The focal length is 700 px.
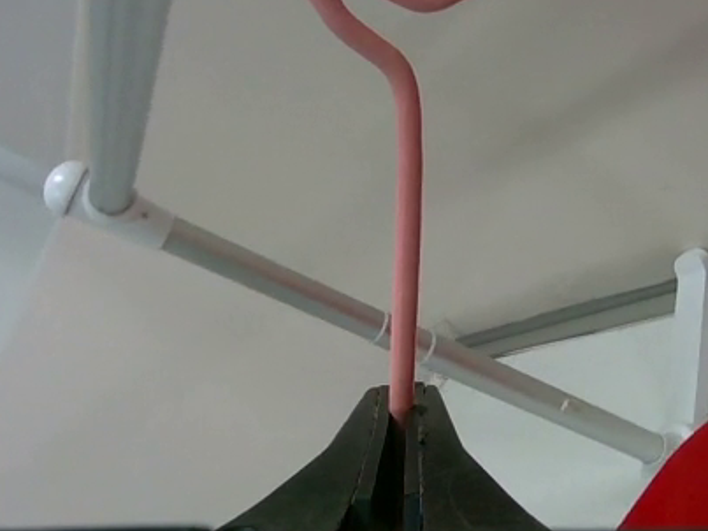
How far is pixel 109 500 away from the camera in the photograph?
2.941 feet

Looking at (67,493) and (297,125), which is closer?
(297,125)

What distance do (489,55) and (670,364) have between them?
31.2 cm

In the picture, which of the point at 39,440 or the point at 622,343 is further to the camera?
the point at 39,440

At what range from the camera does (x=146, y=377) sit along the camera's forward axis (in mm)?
939

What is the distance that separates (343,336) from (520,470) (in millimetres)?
383

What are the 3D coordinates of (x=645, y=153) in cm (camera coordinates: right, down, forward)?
(22.0, -8.5, 50.9)

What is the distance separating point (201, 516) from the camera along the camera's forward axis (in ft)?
3.040

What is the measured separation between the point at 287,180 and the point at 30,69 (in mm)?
289

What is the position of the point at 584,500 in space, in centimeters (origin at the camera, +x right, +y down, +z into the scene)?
(21.1, 21.6, 61.0)

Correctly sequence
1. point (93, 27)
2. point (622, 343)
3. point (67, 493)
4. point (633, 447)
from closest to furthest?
point (93, 27) → point (633, 447) → point (622, 343) → point (67, 493)

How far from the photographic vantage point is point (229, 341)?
0.982 m

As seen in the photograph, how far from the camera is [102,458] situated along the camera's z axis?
904 mm

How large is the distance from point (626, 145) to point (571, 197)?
3.80 inches

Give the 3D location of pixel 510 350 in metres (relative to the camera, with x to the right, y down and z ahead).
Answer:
(0.198, 0.108, 0.861)

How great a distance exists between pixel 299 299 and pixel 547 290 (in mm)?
444

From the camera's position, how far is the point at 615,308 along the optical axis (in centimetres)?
69.4

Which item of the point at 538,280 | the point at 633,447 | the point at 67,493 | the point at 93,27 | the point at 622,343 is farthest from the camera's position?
the point at 67,493

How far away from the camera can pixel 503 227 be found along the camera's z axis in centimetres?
69.5

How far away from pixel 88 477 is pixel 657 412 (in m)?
0.691

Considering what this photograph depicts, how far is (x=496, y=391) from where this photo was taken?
44.9cm

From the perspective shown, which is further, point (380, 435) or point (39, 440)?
point (39, 440)

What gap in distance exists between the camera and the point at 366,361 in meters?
1.039
